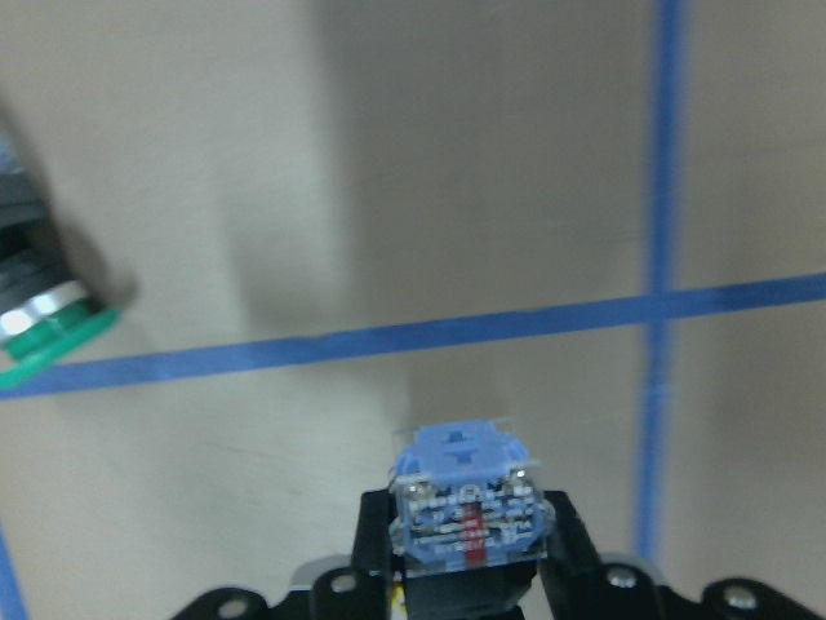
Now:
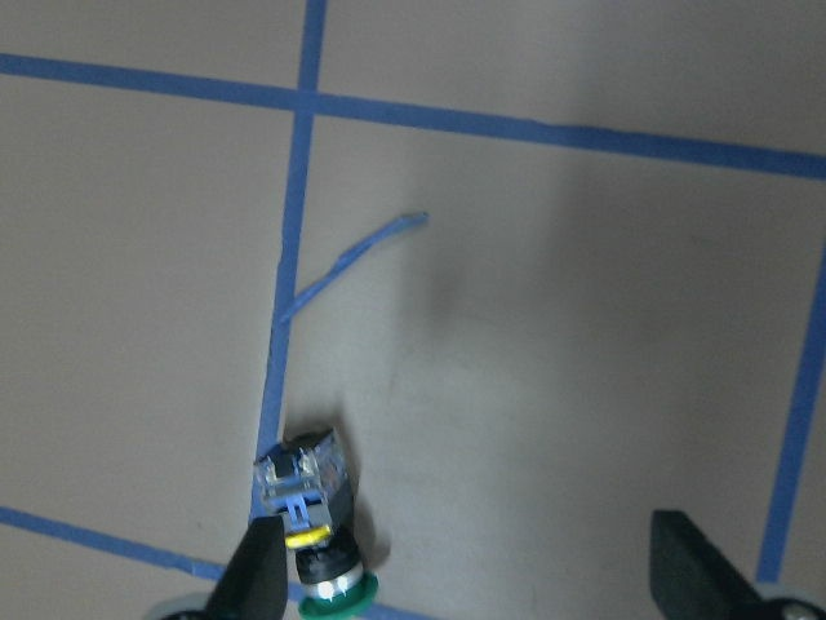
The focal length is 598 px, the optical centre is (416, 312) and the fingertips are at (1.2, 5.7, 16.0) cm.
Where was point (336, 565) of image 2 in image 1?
[21, 278]
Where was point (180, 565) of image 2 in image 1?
out of view
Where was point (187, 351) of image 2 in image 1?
out of view
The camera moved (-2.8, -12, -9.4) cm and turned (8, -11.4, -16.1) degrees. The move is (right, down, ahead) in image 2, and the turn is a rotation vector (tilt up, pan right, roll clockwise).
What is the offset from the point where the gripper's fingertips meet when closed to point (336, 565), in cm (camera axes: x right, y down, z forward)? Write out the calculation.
Same point in image 1: (21, 278)
Lens distortion: small
Corrected for the turn = (21, 278) rotated by (-8, 11.4, 16.1) degrees = (186, 279)
Disparity in y = 279 − 565 = -286 px
Pixels from centre = 279 − 312 = -33 px
Depth = (focal length × move down − pixels from centre × move ahead) ÷ disparity = (598 × (-12) − (-33) × (-9.4)) ÷ (-286) = (-7176 − 310.2) ÷ (-286) = -7486.2 ÷ (-286) = 26.2 cm
Right of the camera = (x − centre x) × depth ÷ focal length = (336 − 416) × 26.2 ÷ 598 = -3.5 cm
Down from the camera = (y − centre y) × depth ÷ focal length = (565 − 312) × 26.2 ÷ 598 = 11.1 cm
From the fingertips = (right, down, depth) − fingertips = (-3.5, 11.1, 26.2) − (1.2, 5.7, 16.0) = (-4.7, 5.4, 10.2) cm
Would the fingertips close on that exact spot? no
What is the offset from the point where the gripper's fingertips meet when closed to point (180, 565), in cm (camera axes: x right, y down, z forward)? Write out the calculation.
Same point in image 1: out of view, so can't triangulate
Depth ≈ 31.4 cm
Right of the camera = (x − centre x) × depth ÷ focal length = (180 − 416) × 31.4 ÷ 598 = -12.4 cm
Down from the camera = (y − centre y) × depth ÷ focal length = (565 − 312) × 31.4 ÷ 598 = 13.3 cm
From the fingertips = (right, down, depth) − fingertips = (-12.4, 13.3, 31.4) − (1.2, 5.7, 16.0) = (-13.6, 7.6, 15.4) cm
Would the fingertips close on that exact spot? no
